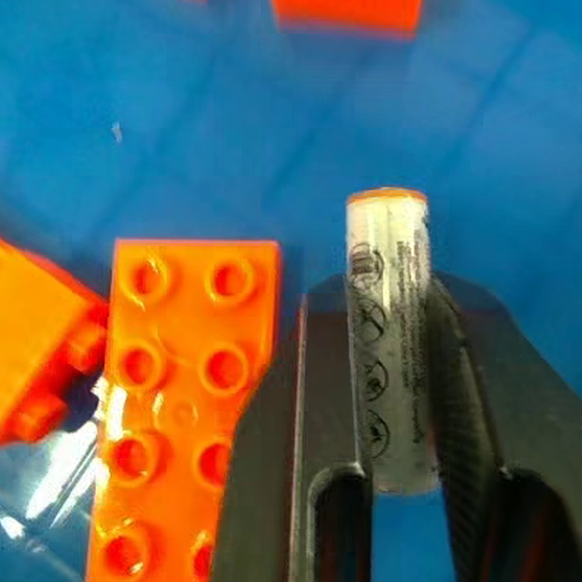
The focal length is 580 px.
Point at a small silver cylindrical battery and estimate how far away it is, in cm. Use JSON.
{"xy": [388, 220], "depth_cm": 9.8}
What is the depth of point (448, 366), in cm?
7.8
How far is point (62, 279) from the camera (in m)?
0.113
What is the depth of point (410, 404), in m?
0.090
